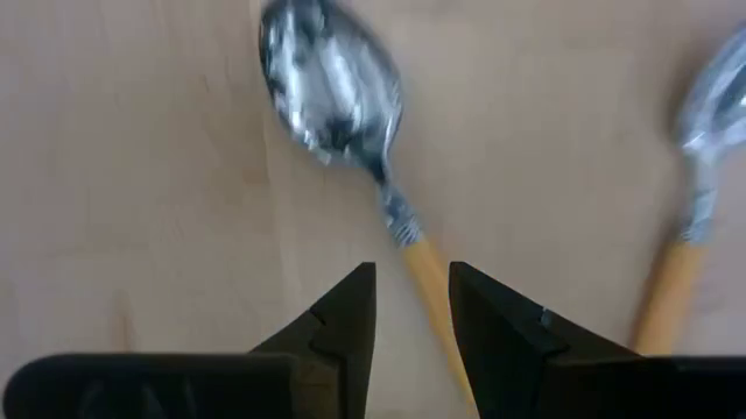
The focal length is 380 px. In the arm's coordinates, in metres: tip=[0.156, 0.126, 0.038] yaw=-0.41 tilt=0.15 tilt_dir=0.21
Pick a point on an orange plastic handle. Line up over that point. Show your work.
Orange plastic handle: at (429, 279)
Going straight down, the gripper lands at: (389, 228)
Gap right in the image ≈ 0.017 m
Gap up in the image ≈ -0.022 m
Image right, in the arm's axes = (cos(yaw), sin(yaw)) = (cos(-0.41), sin(-0.41)) = (0.917, -0.399)
Image up, in the arm's axes = (-sin(yaw), cos(yaw)) = (0.399, 0.917)
Move = gap right * image right + gap up * image up = 0.017 * (0.917, -0.399) + (-0.022) * (0.399, 0.917) = (0.007, -0.027) m
Goal = tip + move = (0.156, 0.126) + (0.007, -0.027) = (0.163, 0.099) m
Distance to move = sqrt(0.007^2 + (-0.027)^2) = 0.028 m
Already lined up (within 0.02 m)? 0.028 >= 0.02, so no
